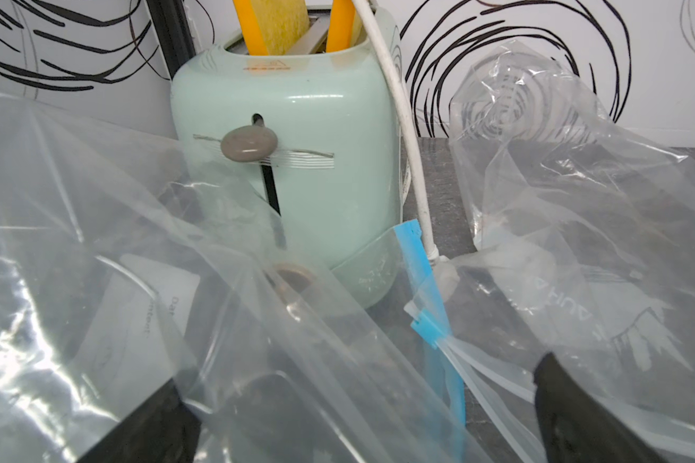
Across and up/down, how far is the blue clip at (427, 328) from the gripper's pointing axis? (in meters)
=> Right 0.027 meters, down 0.034 meters
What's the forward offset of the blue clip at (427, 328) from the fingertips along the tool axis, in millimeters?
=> 48 millimeters
